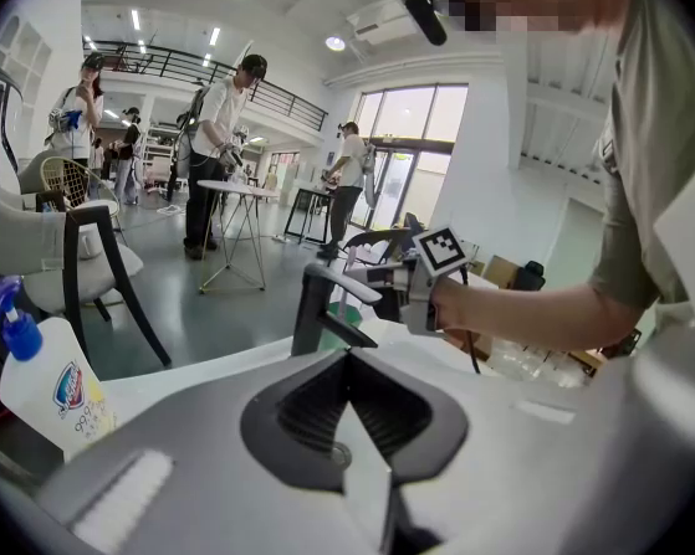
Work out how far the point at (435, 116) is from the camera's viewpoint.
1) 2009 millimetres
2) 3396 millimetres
2

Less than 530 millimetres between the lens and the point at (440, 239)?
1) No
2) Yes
2

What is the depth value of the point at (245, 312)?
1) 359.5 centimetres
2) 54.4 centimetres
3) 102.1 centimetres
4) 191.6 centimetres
3

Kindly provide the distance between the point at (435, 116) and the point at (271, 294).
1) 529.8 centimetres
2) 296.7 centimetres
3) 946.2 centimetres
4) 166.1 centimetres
1

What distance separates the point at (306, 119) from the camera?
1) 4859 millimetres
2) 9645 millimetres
1

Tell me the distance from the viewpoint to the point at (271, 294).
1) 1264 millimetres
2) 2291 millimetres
1

